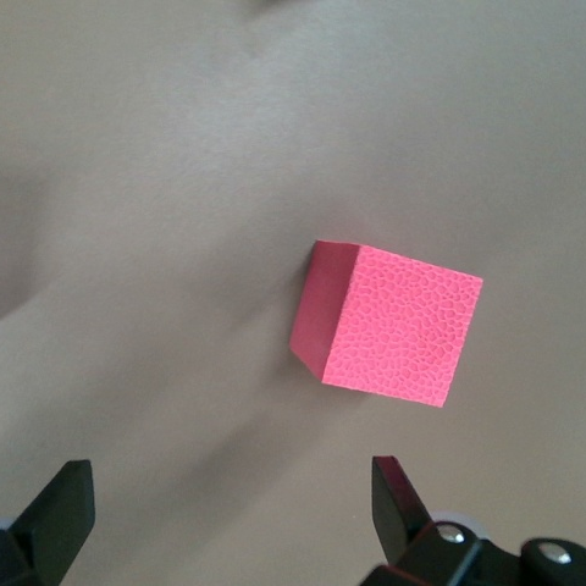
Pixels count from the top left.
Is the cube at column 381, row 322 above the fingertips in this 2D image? Yes
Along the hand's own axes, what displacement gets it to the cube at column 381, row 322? Right: 6.1 centimeters / up: 4.3 centimeters / forward: 4.2 centimeters
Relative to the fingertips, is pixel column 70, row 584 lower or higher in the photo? Lower
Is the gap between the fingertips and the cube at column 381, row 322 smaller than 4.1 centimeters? No
